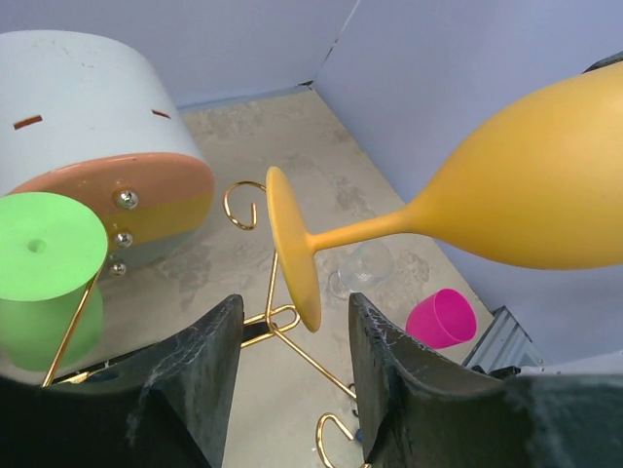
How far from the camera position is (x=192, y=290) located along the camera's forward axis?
1.858ft

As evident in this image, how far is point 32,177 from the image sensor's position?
0.302m

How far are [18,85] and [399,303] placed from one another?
2.136 feet

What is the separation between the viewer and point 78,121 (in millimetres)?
330

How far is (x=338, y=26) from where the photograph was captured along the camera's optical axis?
34.24 inches

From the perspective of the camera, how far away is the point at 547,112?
0.452ft

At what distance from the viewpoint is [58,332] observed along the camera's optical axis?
28.9cm

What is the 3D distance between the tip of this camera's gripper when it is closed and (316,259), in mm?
555

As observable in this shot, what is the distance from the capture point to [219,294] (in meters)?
0.583

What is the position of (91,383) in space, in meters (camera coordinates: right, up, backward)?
(-0.040, -0.026, -0.066)

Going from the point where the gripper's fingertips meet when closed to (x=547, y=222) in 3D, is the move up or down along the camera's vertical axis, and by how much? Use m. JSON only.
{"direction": "up", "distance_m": 0.030}

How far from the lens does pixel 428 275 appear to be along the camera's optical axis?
826 mm

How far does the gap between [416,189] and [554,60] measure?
371 mm

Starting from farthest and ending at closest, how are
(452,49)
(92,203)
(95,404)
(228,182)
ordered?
(452,49) → (228,182) → (92,203) → (95,404)

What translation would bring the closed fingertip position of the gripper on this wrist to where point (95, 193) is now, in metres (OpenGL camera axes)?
(-0.193, 0.065, -0.195)

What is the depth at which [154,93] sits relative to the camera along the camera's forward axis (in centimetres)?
40.3

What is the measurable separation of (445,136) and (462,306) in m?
0.402

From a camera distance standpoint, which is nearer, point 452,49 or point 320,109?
point 452,49

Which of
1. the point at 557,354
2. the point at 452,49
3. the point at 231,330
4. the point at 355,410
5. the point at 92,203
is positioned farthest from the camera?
the point at 557,354

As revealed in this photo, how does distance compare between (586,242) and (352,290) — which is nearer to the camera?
(586,242)

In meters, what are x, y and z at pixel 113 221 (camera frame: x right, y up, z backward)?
(-0.213, 0.016, -0.394)

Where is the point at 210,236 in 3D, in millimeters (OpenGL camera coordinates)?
(-174, 1, -624)

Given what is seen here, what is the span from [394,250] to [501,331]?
0.308 m

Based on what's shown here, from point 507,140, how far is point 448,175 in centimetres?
2.6

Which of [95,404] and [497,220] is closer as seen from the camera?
[95,404]

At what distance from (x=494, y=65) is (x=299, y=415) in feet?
2.307

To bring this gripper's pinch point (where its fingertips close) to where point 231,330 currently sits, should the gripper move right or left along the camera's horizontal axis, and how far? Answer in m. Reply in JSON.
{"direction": "left", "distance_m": 0.019}
